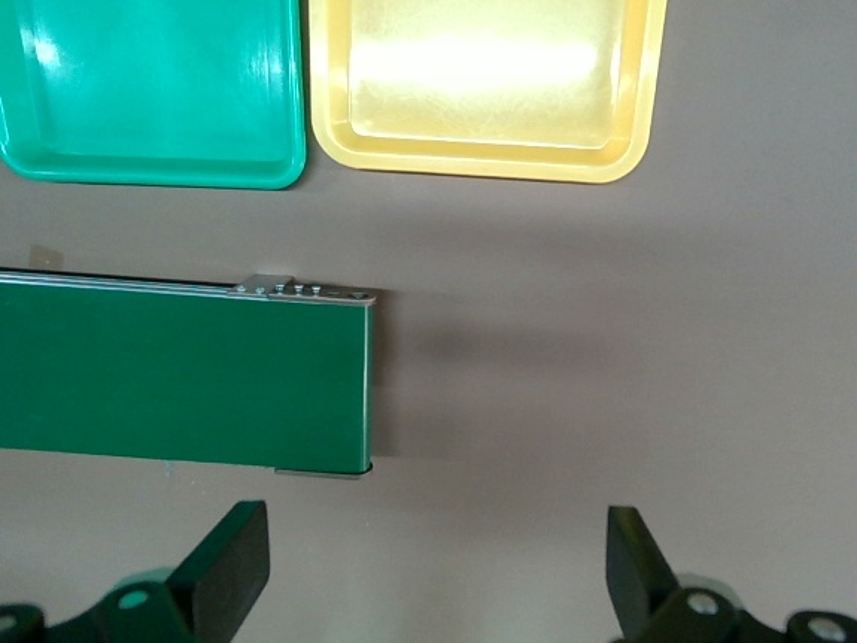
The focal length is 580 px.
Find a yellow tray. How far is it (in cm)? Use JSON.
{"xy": [471, 61], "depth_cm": 46.3}
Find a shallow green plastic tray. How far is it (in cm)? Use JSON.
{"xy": [151, 61], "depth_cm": 46.6}
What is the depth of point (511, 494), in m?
0.576
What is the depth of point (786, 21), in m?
0.451
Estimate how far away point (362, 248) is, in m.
0.508
